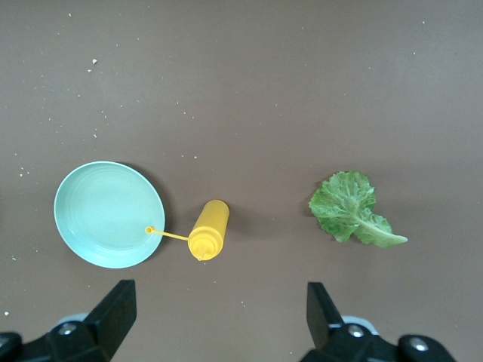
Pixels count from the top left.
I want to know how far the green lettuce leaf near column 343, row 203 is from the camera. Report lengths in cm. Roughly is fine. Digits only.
50
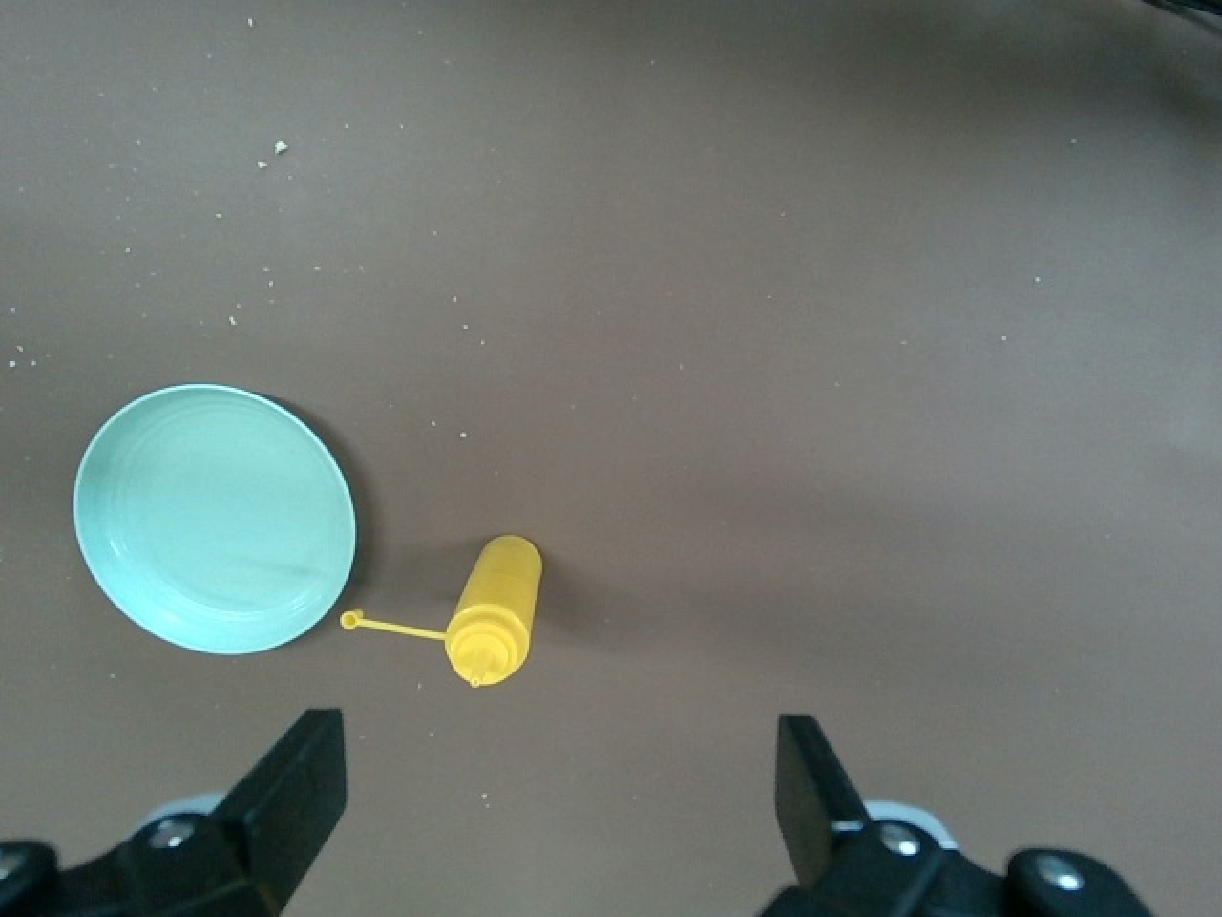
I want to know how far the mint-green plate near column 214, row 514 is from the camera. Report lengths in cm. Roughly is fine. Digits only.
54
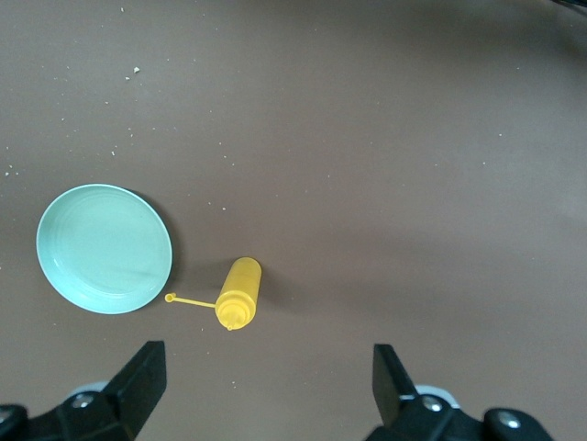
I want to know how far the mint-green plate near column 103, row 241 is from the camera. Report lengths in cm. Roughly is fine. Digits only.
54
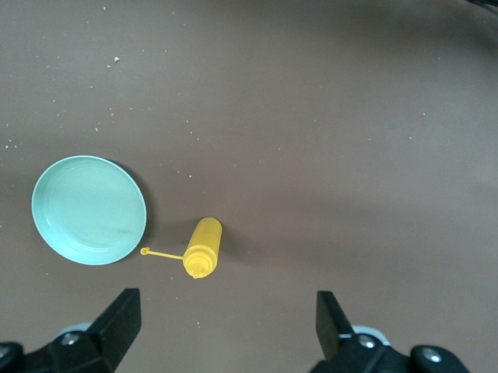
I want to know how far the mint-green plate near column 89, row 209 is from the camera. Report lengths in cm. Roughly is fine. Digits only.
54
